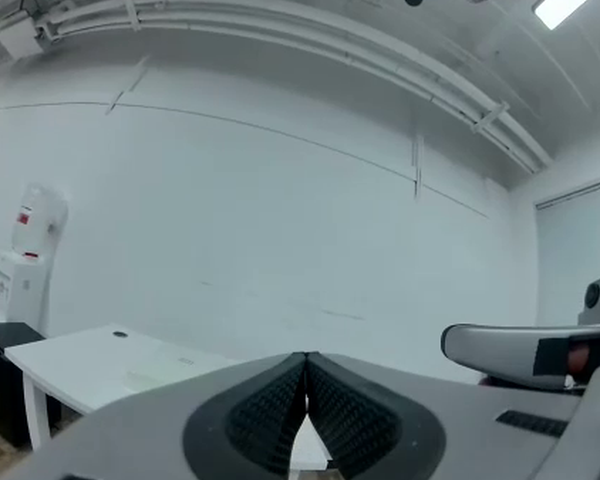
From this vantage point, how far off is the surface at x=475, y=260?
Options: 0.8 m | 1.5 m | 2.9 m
1.5 m
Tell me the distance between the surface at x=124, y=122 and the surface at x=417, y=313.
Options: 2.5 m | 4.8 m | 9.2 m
2.5 m
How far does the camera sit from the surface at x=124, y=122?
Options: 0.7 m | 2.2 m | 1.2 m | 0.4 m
1.2 m
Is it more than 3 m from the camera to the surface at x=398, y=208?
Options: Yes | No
No
